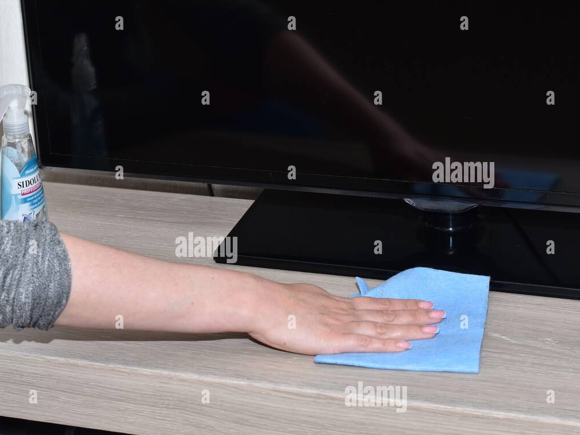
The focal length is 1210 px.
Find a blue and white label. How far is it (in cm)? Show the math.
Location: (21, 189)
Edges: (14, 149), (25, 220)
Span in pixels = sqrt((25 - 14)^2 + (220 - 149)^2) = 72 px
Physical span: about 9.7 cm
Depth = focal length * physical span / span in pixels = 1210 * 9.7 / 72 = 163.0 cm
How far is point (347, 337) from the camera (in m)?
1.411
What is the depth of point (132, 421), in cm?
145.4
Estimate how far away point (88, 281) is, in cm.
133.5
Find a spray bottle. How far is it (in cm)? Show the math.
Location: (18, 157)
Edges: (7, 84), (26, 220)
Span in pixels = sqrt((26 - 7)^2 + (220 - 84)^2) = 137 px
Physical span: about 18.5 cm
Depth = focal length * physical span / span in pixels = 1210 * 18.5 / 137 = 163.4 cm
